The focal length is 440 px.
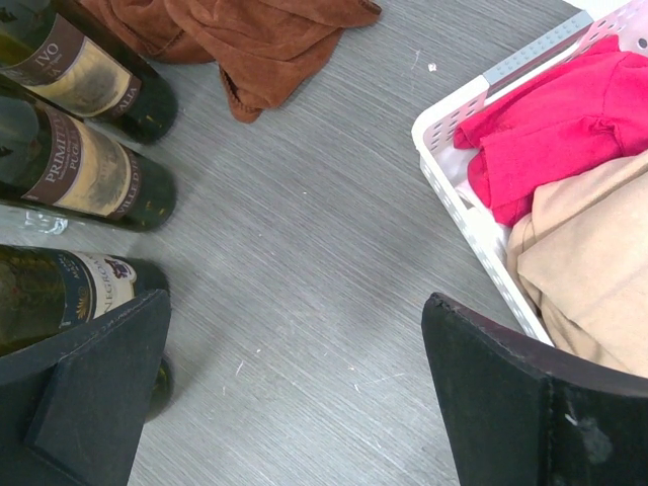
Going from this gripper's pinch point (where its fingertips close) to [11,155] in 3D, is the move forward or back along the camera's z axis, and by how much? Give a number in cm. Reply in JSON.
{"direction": "forward", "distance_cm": 9.8}

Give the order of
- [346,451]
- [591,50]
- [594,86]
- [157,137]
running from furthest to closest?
[157,137], [346,451], [591,50], [594,86]

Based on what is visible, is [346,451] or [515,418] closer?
[515,418]

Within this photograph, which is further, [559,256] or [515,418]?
[559,256]

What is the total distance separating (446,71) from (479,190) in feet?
0.441

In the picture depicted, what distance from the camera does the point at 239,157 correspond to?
42.6 centimetres

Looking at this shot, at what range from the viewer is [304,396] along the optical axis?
39.5 centimetres

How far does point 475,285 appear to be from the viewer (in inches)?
15.05

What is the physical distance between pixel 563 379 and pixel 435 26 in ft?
1.331

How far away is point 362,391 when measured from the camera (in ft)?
1.272

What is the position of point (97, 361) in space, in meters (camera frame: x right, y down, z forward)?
(-0.051, 0.027, 0.096)

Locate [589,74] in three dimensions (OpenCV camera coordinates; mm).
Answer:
(191, -121, 324)

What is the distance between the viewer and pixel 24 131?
0.251 metres

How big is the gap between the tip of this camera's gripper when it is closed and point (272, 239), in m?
0.268

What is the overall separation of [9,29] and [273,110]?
22.1cm

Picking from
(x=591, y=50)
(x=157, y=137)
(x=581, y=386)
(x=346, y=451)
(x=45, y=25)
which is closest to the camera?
(x=581, y=386)

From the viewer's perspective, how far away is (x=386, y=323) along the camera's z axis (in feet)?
1.282

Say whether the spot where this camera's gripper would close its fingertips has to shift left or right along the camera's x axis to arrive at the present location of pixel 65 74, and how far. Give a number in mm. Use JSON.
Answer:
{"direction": "left", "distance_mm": 171}

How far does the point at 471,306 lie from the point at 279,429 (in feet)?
0.668

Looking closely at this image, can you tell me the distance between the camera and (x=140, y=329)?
0.401 ft

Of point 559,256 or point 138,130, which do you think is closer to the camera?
point 559,256

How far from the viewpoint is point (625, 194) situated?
26.9 cm

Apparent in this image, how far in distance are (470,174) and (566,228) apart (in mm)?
89

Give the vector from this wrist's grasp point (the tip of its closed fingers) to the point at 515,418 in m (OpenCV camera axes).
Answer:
(0.049, 0.015, -0.062)

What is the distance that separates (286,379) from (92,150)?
25.0 cm

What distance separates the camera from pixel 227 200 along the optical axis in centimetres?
42.4

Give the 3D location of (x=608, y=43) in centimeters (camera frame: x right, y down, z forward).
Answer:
(21.4, -15.1, 34.1)
